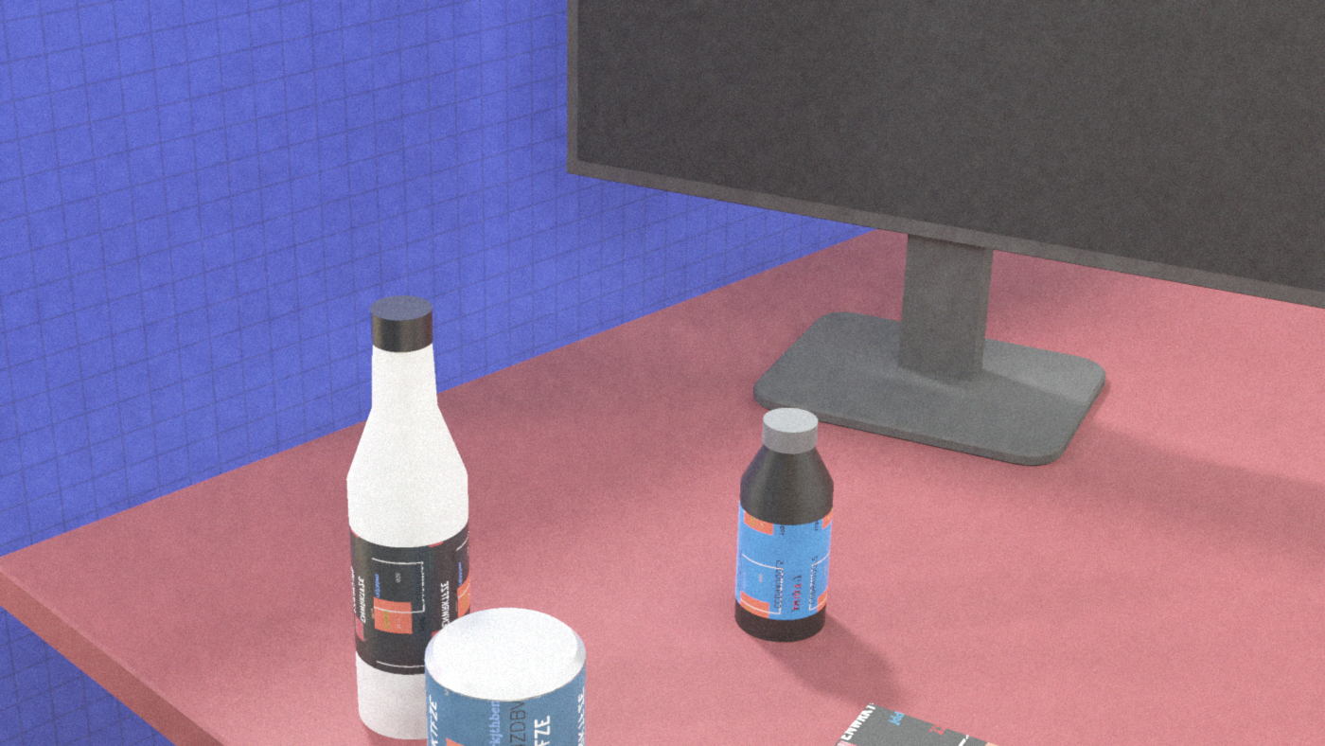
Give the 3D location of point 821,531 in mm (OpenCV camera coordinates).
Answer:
(88, 88, 1127)

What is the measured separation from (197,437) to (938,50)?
57.2 cm

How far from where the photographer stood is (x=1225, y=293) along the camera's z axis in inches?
63.69

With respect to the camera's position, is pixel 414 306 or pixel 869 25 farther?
pixel 869 25

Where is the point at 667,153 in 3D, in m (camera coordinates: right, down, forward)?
(0.004, -0.156, 1.458)

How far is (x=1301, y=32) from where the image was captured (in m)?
1.241

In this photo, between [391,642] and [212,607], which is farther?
[212,607]

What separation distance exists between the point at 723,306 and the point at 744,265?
214 mm

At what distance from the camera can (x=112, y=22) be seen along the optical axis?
1.267m

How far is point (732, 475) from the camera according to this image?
1326mm

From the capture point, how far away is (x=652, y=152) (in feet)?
4.799

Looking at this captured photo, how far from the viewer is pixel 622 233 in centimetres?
165.8

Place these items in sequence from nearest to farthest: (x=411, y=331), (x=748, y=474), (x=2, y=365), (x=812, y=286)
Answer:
(x=411, y=331) → (x=748, y=474) → (x=2, y=365) → (x=812, y=286)

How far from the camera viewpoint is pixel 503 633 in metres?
0.949

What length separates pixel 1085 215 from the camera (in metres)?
1.345

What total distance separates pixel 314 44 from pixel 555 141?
9.73 inches

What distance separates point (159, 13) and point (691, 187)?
39.1 centimetres

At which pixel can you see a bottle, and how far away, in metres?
[404, 523], 1.003 metres
